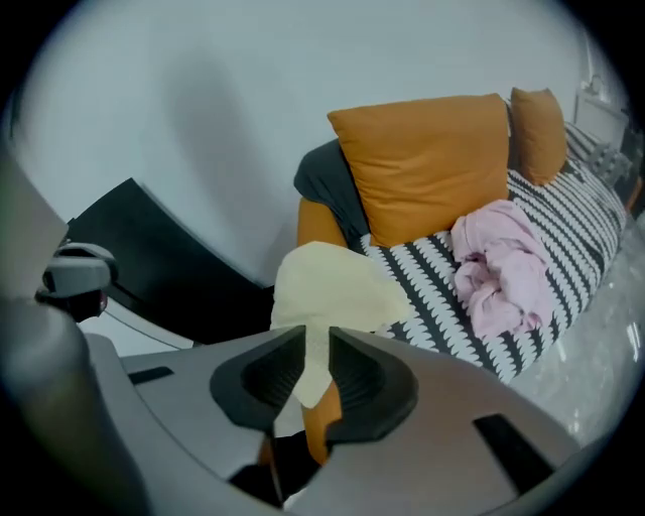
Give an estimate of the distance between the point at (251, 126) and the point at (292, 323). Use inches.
about 20.9 in
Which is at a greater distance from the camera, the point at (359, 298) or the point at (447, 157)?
the point at (447, 157)
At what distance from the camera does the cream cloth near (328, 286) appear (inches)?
about 8.6 in
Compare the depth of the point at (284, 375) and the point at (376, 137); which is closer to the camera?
the point at (284, 375)
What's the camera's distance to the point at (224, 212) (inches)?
about 21.3 in
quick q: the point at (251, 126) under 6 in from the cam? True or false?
false
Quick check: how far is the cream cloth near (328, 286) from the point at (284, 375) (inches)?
about 6.0 in
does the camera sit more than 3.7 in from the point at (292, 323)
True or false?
true
